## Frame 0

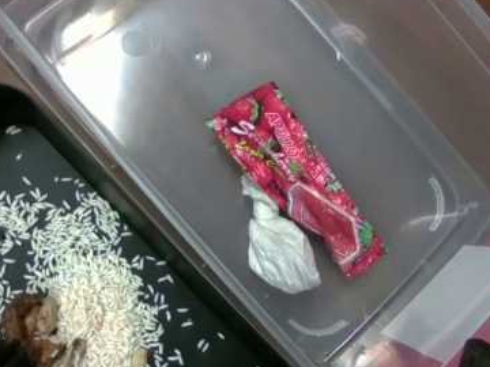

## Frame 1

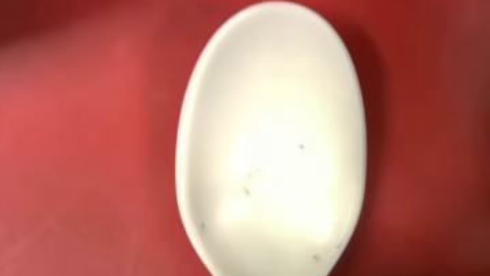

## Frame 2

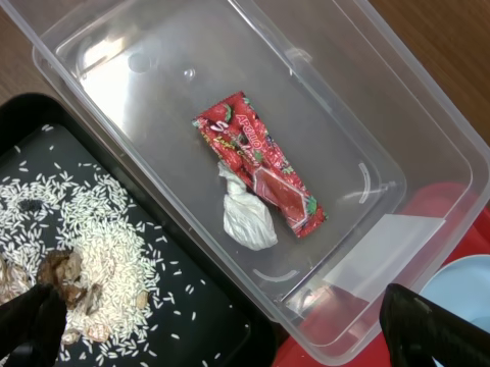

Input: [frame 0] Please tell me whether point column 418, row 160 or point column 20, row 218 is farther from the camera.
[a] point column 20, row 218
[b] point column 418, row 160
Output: b
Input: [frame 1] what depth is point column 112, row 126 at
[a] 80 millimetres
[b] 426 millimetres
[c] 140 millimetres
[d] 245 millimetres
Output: a
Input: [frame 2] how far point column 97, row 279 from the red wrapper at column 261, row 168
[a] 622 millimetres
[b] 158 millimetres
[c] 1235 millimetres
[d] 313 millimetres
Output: b
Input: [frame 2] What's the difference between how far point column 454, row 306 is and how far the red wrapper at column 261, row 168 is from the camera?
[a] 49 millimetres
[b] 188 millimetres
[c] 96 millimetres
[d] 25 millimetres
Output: a
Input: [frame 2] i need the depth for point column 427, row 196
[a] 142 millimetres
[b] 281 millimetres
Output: b
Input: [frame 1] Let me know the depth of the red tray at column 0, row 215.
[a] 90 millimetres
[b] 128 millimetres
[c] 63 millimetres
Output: a
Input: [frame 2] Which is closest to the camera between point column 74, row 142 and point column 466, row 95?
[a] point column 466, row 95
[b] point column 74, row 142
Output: b
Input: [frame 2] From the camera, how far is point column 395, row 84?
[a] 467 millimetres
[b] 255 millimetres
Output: b
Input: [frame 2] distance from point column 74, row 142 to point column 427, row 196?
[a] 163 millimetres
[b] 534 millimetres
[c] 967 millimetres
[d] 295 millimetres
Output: d
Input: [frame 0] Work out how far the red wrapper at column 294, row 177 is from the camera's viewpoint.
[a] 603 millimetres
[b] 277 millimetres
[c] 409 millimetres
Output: b
